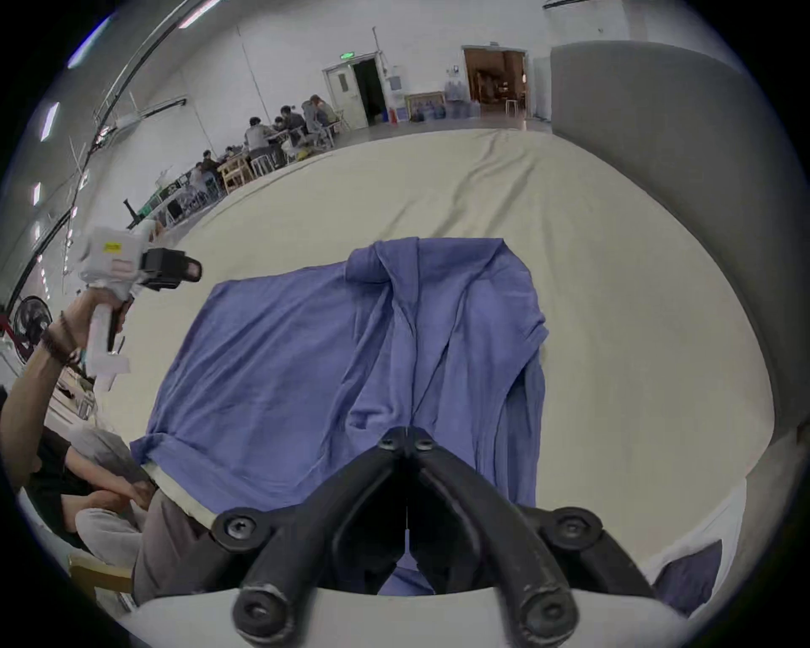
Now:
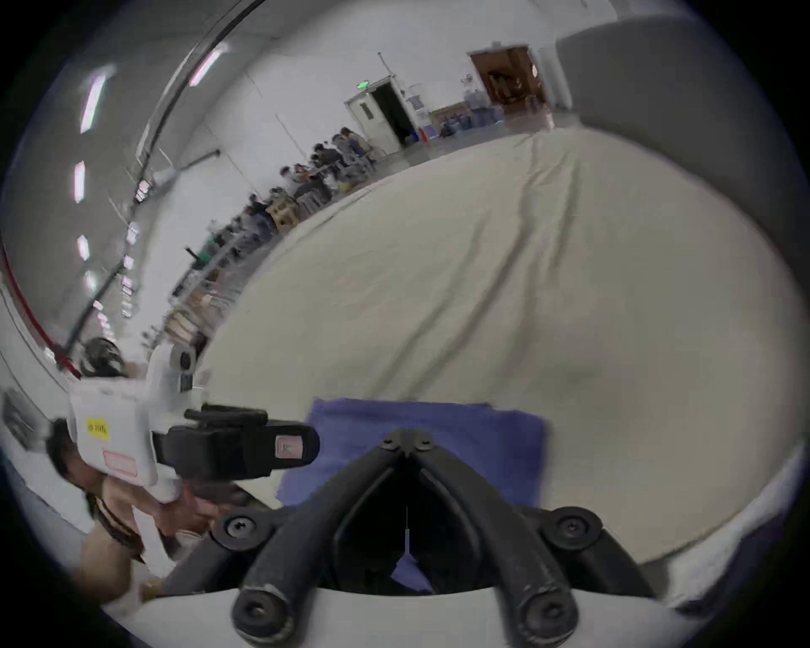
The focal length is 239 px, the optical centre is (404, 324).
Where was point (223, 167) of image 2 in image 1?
[186, 118]
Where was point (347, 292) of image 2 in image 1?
[259, 260]
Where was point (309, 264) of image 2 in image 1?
[236, 228]
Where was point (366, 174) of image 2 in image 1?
[325, 144]
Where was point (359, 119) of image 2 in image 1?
[333, 90]
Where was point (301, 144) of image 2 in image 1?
[269, 106]
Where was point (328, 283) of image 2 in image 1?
[246, 250]
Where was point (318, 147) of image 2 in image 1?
[285, 110]
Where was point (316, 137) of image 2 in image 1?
[286, 100]
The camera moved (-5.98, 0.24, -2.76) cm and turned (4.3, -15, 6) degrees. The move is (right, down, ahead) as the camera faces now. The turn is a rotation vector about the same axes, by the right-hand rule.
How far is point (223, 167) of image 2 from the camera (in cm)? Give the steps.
In image 1: (186, 118)
Lens distortion: too large to triangulate
Estimated depth ≈ 575.6 cm
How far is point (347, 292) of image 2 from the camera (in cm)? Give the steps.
In image 1: (259, 260)
Lens distortion: too large to triangulate
Estimated depth ≈ 52.8 cm
